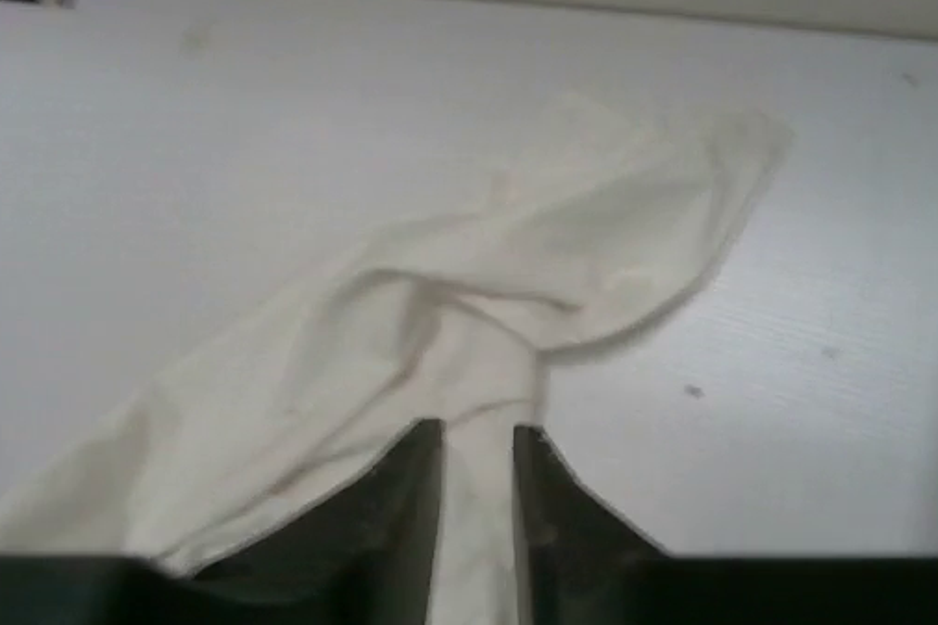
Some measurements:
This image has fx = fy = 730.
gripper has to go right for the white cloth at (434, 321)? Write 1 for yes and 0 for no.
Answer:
0
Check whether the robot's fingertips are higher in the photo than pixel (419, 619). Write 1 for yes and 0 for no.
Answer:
1.
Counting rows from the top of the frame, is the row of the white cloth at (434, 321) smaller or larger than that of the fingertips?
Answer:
The row number is smaller for the white cloth at (434, 321).
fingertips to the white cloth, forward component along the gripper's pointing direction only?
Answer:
It's 9.3 inches.
